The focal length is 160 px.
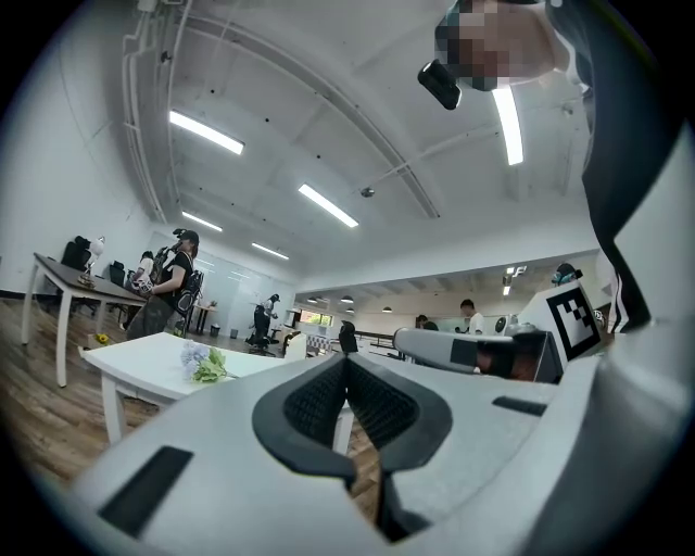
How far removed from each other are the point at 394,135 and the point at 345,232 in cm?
313.1

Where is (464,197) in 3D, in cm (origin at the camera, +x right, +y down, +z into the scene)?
(225.9, -150.7, 256.5)

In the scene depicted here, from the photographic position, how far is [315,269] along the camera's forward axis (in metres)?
6.069

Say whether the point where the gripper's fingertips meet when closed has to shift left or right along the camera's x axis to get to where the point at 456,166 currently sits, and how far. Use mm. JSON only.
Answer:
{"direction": "right", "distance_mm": 1785}

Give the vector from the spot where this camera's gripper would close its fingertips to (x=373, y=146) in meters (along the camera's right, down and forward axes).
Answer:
(0.389, -1.960, 1.916)

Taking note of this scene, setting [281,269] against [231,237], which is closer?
[231,237]

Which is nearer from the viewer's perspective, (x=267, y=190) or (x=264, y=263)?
(x=267, y=190)

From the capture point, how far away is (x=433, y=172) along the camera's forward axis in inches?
89.97

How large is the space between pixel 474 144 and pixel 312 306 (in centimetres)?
651.2

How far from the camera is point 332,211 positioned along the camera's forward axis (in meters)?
2.707

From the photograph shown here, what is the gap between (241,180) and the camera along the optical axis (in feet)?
10.561

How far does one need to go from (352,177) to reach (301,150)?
1.077 meters

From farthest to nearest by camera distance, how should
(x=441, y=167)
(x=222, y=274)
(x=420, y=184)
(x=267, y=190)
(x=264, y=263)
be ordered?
(x=264, y=263), (x=222, y=274), (x=267, y=190), (x=420, y=184), (x=441, y=167)

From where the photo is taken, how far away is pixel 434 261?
3054 mm

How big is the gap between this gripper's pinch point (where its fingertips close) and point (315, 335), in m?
3.443

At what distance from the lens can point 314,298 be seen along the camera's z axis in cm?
626.4

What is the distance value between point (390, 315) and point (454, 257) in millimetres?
3810

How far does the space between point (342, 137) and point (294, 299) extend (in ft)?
18.581

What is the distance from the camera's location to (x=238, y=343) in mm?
3978

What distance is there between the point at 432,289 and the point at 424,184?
4686 mm

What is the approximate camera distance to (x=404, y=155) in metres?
2.146

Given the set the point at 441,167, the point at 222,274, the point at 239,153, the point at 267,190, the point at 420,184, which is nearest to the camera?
the point at 239,153

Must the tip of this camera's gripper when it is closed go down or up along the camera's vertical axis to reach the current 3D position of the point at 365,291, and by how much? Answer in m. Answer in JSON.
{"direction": "down", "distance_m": 0.541}

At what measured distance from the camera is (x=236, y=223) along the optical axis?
15.748 ft

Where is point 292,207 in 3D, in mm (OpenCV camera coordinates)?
(-1414, -1808, 4072)

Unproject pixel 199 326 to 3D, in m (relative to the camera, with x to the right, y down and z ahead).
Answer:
(-4.273, 1.477, 3.737)

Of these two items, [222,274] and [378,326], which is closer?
[222,274]
